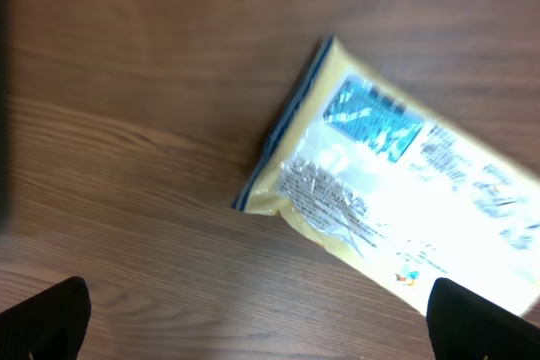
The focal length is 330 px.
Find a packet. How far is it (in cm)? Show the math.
Location: (390, 188)
Endpoints: (371, 278), (457, 128)
Apparent span = √((457 − 371)² + (278 − 128)²) = 173 px
Actual span ≈ 12.2 cm
Distance from the camera = focal length × actual span ÷ apparent span = 330 × 12.2 ÷ 173 = 23.3 cm
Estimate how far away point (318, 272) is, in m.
0.28
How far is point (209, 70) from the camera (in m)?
0.25
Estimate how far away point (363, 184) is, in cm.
22.5
